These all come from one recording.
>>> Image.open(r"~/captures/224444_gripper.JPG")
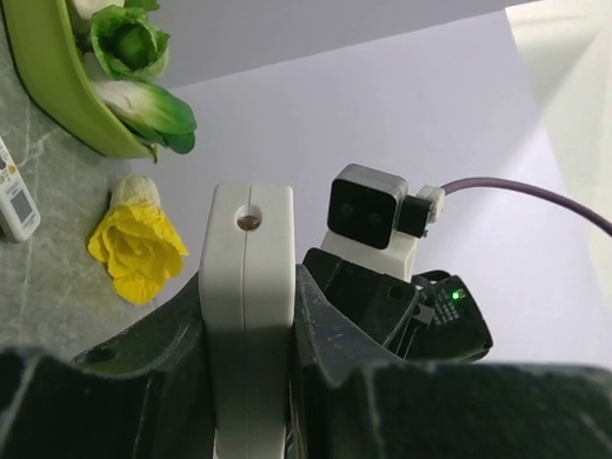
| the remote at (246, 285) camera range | 9.0 cm. |
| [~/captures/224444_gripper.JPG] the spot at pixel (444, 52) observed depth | 102.9 cm. |
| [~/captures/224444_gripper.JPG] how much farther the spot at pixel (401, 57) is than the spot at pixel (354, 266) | 75.1 cm. |
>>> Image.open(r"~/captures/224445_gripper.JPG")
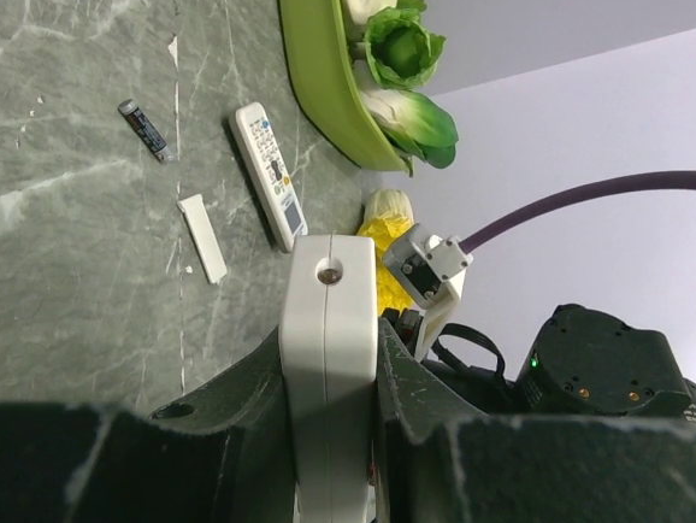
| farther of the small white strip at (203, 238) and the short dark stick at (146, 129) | The small white strip. |
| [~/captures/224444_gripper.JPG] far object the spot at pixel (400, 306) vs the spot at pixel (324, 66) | The spot at pixel (324, 66). |
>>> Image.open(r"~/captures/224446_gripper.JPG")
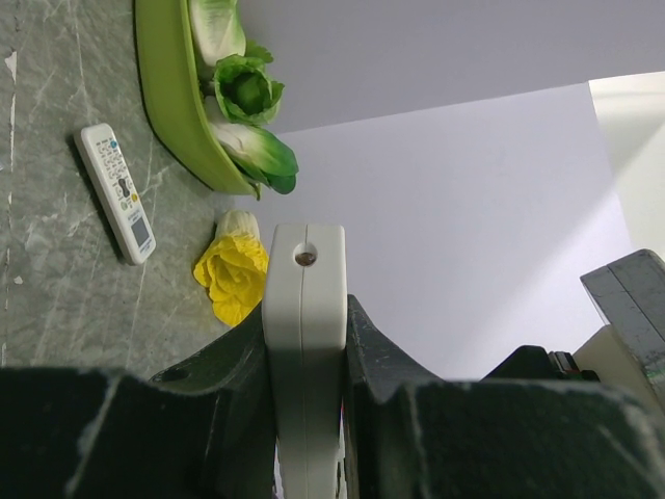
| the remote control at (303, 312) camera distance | 9.5 cm. |
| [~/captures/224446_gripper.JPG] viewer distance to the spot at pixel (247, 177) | 67.1 cm. |
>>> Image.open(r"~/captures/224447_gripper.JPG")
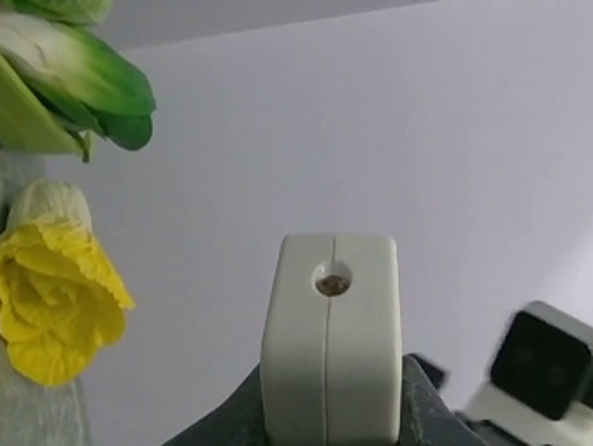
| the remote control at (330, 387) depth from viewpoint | 9.1 cm. |
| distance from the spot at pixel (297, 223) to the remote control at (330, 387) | 83.5 cm. |
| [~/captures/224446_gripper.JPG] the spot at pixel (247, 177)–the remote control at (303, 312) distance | 60.7 cm. |
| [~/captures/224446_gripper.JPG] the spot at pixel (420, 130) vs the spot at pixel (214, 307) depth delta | 32.8 cm. |
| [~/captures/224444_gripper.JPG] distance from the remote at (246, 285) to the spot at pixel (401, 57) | 103.5 cm. |
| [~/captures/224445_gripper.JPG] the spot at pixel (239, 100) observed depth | 43.1 cm. |
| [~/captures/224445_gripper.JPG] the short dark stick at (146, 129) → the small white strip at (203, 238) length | 8.2 cm. |
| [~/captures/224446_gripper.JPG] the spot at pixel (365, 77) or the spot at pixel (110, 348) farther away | The spot at pixel (365, 77). |
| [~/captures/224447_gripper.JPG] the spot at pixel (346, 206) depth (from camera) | 93.6 cm. |
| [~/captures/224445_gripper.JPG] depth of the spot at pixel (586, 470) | 3.4 cm. |
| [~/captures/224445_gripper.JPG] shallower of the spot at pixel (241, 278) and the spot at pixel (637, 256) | The spot at pixel (241, 278). |
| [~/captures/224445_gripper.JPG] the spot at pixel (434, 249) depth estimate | 26.5 cm. |
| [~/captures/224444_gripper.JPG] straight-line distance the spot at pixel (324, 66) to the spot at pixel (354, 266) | 83.1 cm. |
